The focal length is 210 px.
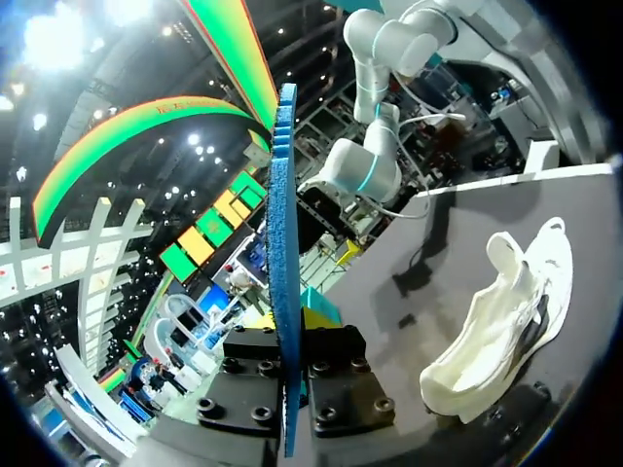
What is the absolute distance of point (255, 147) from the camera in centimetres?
621.0

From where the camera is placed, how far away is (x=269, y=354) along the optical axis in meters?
0.07

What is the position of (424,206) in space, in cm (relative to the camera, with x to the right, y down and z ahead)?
(49.2, -10.9, 74.1)

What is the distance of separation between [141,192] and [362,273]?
5629mm

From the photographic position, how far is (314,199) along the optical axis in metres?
0.30

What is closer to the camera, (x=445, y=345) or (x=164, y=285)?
(x=445, y=345)

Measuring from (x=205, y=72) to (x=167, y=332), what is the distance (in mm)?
7237

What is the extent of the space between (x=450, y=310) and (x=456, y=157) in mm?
3048

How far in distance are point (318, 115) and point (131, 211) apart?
484.6 cm

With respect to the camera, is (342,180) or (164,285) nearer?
(342,180)

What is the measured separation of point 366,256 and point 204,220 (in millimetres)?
6523

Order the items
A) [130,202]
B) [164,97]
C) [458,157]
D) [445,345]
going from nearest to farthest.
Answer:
[445,345]
[458,157]
[164,97]
[130,202]

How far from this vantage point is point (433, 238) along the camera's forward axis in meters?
0.53

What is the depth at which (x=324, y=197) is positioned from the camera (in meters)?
0.30

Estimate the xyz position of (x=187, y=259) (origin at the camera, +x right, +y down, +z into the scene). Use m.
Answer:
(-3.931, 0.871, 6.059)

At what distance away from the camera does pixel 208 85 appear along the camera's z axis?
3.60 m

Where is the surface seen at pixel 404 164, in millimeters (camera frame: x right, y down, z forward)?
(1285, -884, 2346)

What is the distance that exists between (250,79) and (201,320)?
6.76 meters

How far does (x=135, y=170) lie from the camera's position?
3469 mm

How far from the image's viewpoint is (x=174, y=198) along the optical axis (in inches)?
207.64

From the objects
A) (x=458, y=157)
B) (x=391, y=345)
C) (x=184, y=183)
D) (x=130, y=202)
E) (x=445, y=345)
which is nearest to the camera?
(x=445, y=345)

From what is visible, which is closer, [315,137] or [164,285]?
[315,137]

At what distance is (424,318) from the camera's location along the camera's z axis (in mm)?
338
